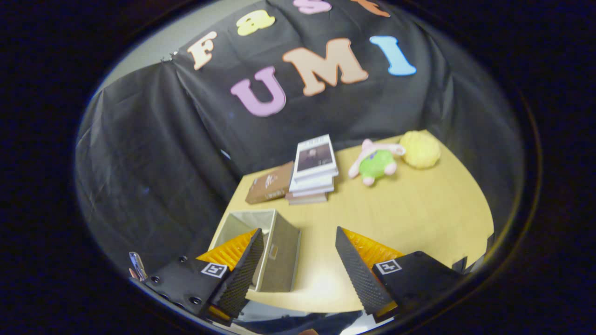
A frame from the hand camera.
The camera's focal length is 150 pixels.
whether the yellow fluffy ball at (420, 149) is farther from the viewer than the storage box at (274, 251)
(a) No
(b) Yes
b

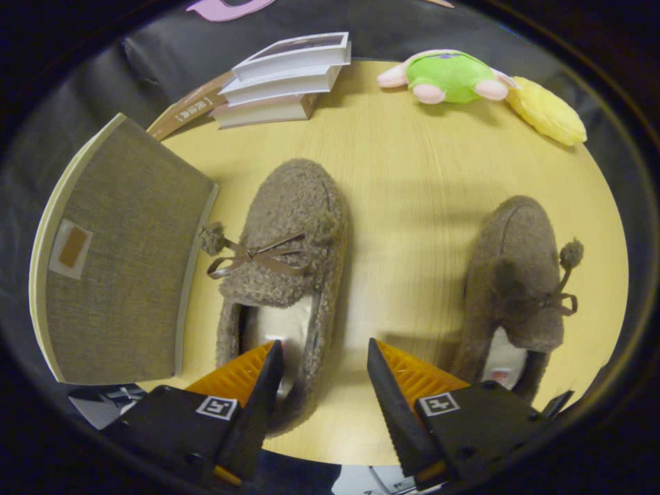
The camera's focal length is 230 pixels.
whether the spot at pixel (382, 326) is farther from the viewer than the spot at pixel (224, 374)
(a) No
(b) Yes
b

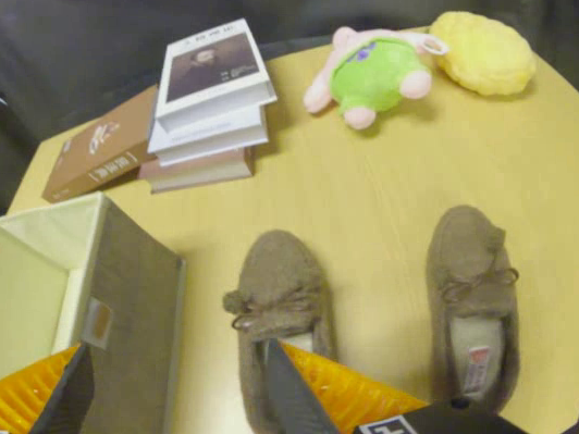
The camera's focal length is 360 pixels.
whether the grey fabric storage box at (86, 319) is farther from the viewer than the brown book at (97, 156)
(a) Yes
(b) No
b

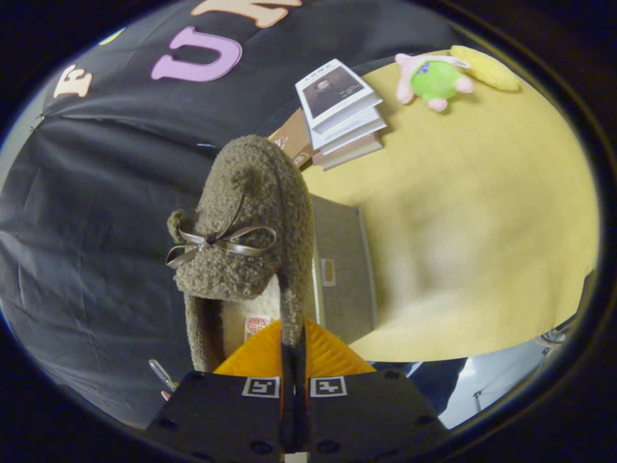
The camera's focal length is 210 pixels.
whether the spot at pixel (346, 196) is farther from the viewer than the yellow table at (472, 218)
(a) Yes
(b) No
a

